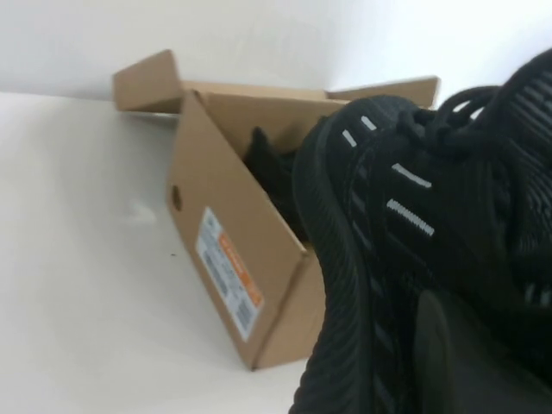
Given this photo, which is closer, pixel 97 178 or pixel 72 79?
pixel 97 178

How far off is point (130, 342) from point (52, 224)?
141mm

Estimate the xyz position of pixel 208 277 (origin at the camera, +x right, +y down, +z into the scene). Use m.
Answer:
(-0.056, 0.050, 0.449)

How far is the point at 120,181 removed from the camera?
0.537m

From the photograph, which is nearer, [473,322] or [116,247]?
[473,322]

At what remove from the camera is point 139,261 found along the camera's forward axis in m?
0.458

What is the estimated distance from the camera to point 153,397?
1.191ft

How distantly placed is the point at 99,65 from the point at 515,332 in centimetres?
62.5

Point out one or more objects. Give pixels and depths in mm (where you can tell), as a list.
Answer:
- open box [225, 234]: 416 mm
- shoe [405, 216]
- label [228, 268]: 414 mm

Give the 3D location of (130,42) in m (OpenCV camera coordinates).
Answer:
(-0.169, -0.209, 0.626)

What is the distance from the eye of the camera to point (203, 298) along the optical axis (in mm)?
448

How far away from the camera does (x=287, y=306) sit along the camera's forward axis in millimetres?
359

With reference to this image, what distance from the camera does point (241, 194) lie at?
1.281 feet

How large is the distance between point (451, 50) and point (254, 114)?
0.497 meters

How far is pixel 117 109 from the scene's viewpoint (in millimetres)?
632

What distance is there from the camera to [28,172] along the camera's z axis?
0.505 metres

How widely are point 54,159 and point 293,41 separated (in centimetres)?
36.2

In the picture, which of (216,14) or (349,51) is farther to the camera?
(349,51)
